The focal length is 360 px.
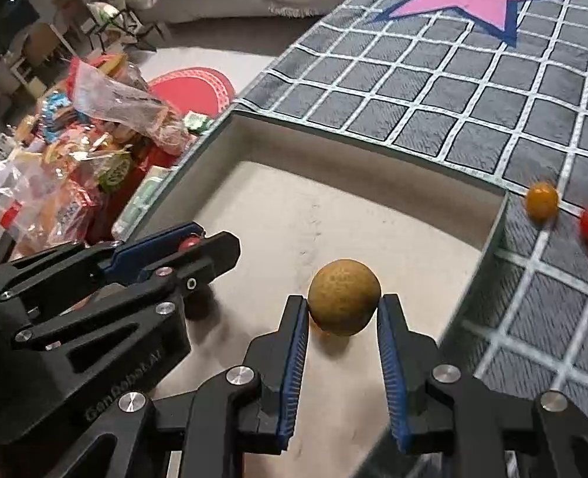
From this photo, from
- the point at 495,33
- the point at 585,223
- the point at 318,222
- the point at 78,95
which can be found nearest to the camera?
the point at 585,223

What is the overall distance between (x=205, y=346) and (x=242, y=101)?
215 millimetres

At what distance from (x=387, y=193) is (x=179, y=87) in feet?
2.64

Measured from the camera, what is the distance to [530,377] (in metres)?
0.13

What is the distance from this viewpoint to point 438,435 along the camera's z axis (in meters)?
0.06

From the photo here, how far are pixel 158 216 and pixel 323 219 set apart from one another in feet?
0.40

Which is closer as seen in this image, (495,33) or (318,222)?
(318,222)

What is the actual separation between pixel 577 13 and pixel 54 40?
18.053 feet

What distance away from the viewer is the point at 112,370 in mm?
85

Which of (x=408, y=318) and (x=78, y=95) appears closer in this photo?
(x=408, y=318)

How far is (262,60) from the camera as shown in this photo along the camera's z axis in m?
1.45

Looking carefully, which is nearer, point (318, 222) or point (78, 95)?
point (318, 222)

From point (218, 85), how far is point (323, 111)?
57.4cm

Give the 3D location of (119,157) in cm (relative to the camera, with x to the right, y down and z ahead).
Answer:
(-31.4, -13.8, 57.9)

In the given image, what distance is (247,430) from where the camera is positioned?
0.07 metres

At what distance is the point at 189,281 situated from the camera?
5.75 inches

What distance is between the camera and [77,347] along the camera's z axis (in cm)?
8.9

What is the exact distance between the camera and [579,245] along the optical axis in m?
0.15

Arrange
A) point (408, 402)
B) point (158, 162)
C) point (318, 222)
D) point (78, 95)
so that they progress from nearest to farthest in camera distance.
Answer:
1. point (408, 402)
2. point (318, 222)
3. point (78, 95)
4. point (158, 162)

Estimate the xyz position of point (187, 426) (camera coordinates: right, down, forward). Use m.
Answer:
(-0.023, 0.039, 0.067)

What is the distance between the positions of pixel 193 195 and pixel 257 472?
19.5 centimetres

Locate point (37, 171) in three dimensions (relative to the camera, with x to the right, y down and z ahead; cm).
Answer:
(-56.6, -13.3, 63.2)

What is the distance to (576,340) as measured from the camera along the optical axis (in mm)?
129
